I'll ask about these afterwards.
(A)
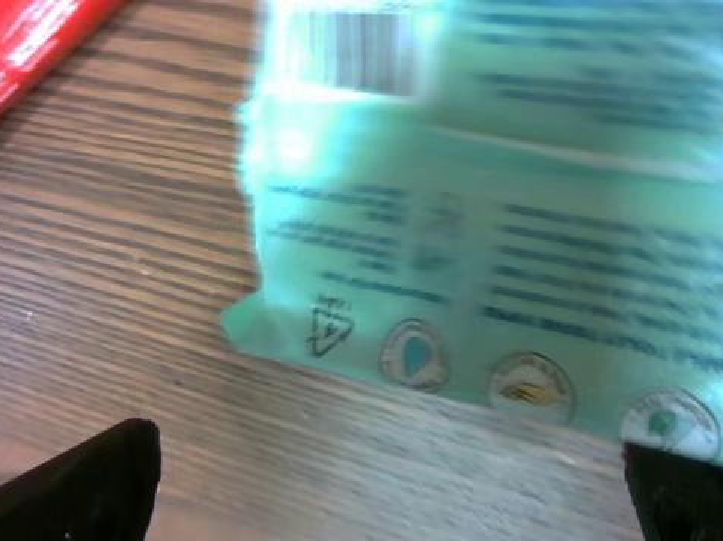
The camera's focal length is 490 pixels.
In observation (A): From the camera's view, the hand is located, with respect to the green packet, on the left.
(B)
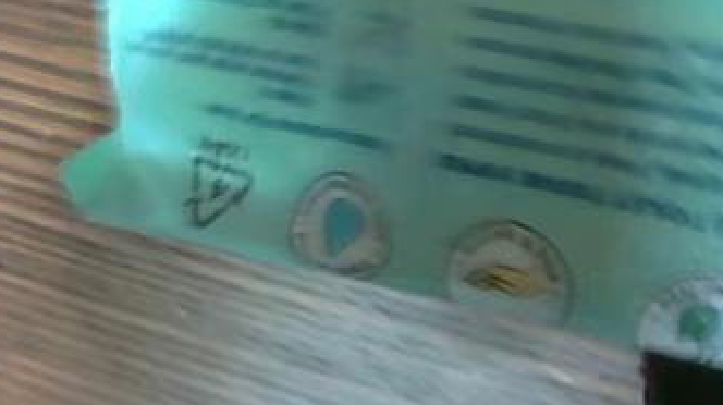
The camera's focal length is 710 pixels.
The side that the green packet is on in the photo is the right.
